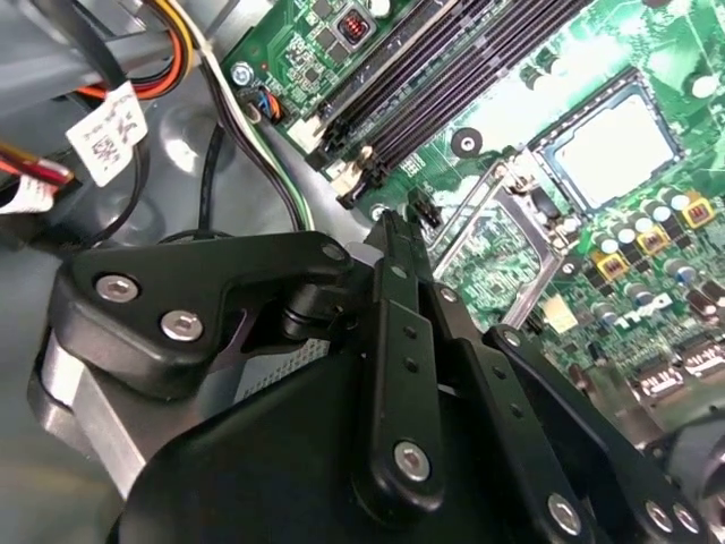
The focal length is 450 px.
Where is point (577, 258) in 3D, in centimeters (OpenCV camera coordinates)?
(9.5, -0.4, 19.6)

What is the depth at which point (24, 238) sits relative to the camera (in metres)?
0.127

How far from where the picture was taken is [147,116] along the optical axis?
17.5 cm

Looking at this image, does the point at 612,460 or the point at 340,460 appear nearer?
the point at 340,460

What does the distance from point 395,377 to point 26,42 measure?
0.308ft

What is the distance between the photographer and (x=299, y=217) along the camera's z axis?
0.179m

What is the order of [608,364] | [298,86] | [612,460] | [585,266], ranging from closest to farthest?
[612,460] < [298,86] < [585,266] < [608,364]

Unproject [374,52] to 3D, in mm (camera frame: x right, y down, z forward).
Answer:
(4, -71, 147)

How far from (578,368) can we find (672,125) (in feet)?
0.402

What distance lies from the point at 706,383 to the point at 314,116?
0.229 m

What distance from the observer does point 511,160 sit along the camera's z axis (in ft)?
0.555

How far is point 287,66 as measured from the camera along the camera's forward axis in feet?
0.512

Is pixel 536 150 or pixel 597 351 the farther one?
pixel 597 351

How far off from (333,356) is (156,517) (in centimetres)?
4.3

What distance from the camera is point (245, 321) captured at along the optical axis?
0.100m

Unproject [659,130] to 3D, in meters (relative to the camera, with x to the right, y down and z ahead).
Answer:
(0.109, -0.051, 0.162)

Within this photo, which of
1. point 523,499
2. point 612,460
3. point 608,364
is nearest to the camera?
point 523,499

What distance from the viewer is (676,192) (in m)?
0.176

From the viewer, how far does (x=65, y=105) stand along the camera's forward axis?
0.543ft

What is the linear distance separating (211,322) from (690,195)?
18.9 centimetres

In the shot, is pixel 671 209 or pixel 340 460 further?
pixel 671 209

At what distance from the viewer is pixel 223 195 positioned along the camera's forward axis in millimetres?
194

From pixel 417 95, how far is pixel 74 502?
7.24 inches
